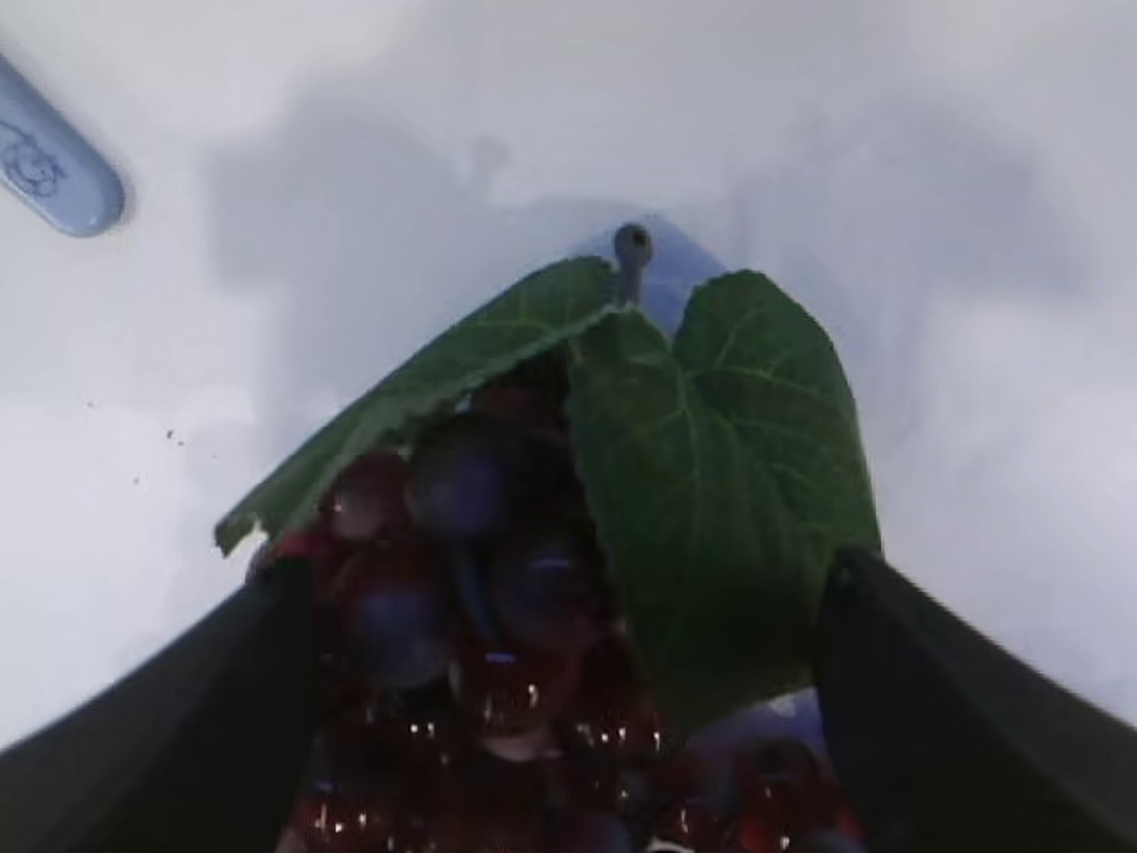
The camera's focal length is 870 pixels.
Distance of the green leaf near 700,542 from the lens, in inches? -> 4.2in.
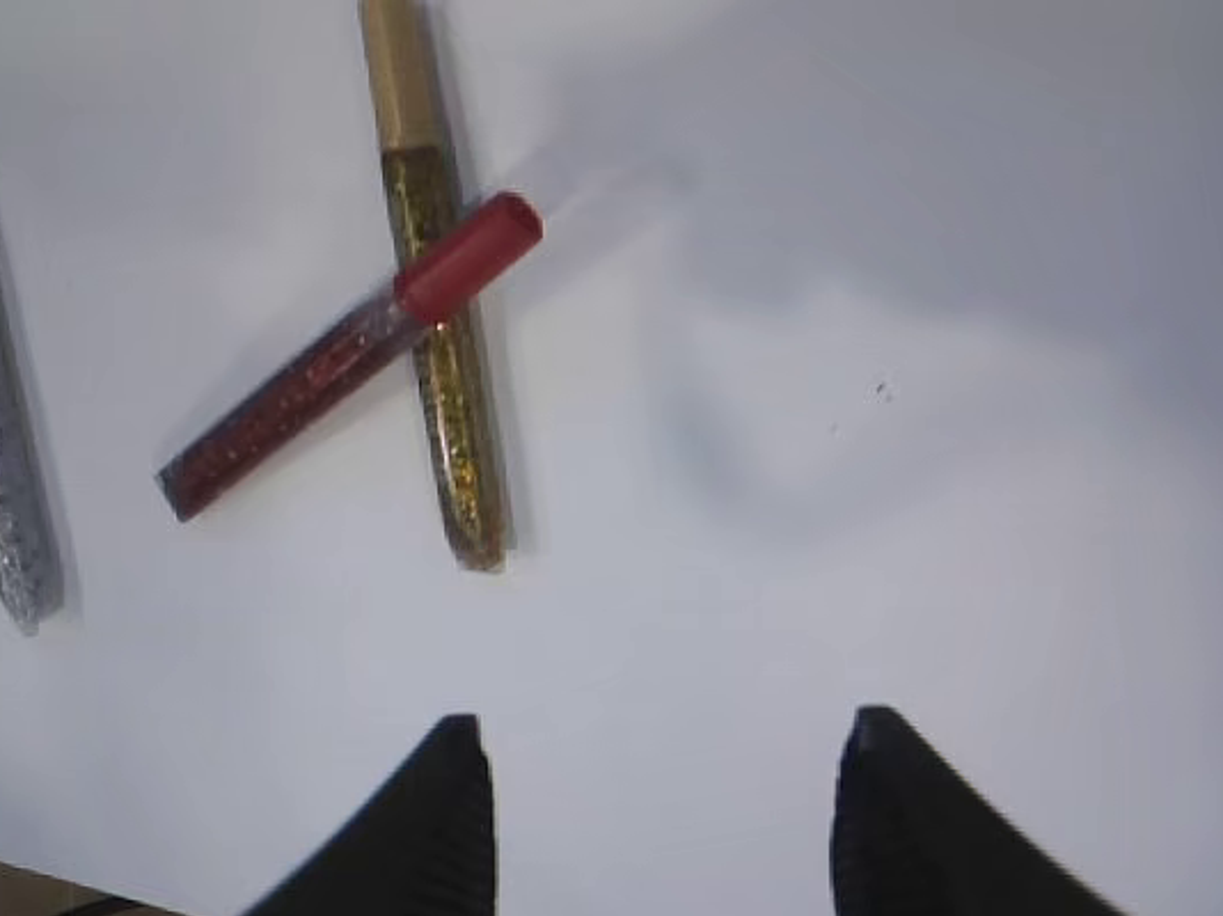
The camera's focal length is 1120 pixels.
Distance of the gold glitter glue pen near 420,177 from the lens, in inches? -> 9.7in.
